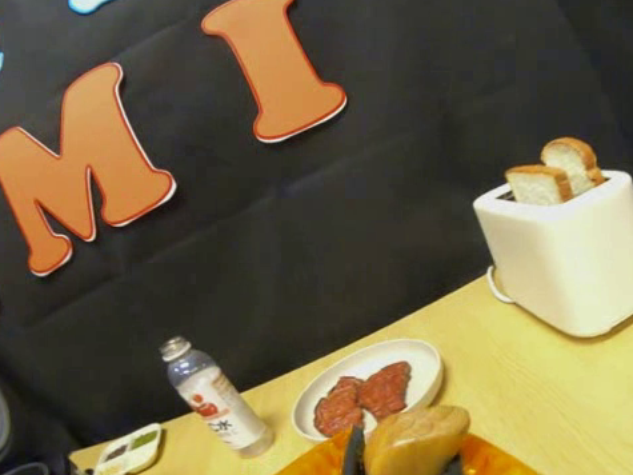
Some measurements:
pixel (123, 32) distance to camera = 0.646m.
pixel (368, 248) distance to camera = 0.727m.
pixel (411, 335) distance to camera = 0.629m.
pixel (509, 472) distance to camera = 0.091m.
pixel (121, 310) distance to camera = 0.736m.
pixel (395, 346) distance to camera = 0.565m.
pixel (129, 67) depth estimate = 0.658m.
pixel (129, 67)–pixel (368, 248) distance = 0.568m.
